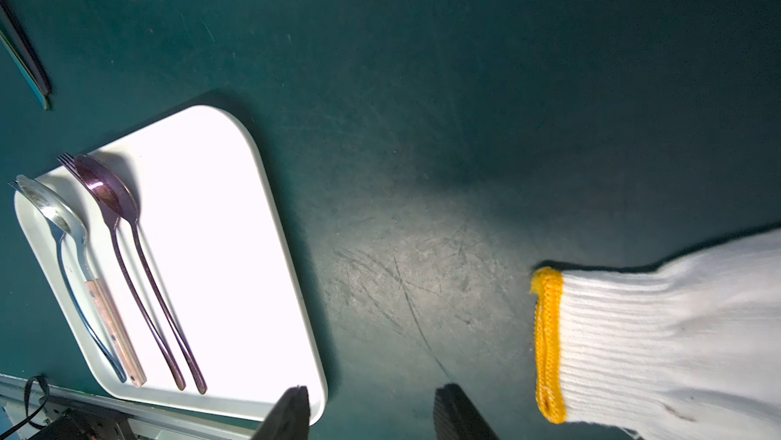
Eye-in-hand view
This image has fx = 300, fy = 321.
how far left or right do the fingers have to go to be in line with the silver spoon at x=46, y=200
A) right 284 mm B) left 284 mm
B
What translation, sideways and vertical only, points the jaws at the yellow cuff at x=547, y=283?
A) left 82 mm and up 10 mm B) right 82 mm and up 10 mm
B
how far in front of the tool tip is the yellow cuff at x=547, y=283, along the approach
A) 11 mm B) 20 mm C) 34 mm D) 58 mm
D
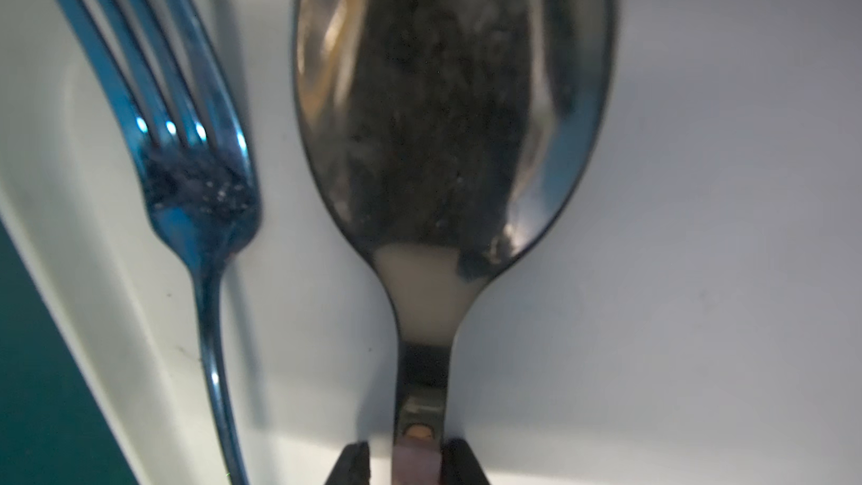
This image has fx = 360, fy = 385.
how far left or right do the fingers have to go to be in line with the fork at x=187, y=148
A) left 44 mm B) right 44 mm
A
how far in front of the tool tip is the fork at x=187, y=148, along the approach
8 mm.
